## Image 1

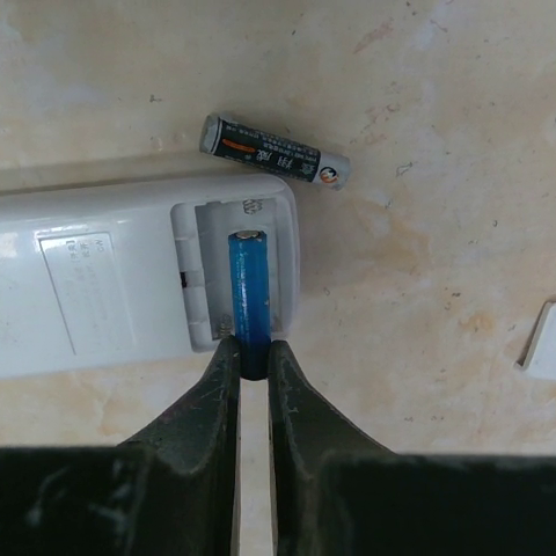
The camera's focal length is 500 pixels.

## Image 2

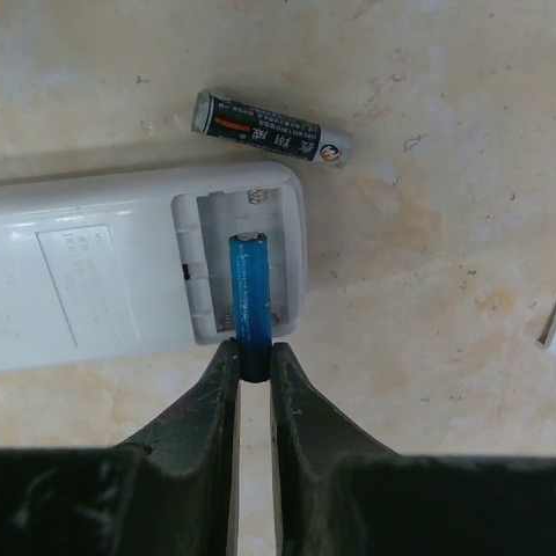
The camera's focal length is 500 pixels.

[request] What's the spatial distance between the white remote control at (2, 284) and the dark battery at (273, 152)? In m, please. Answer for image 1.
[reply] Around 0.08 meters.
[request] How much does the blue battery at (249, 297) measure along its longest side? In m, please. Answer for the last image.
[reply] Around 0.04 meters long.
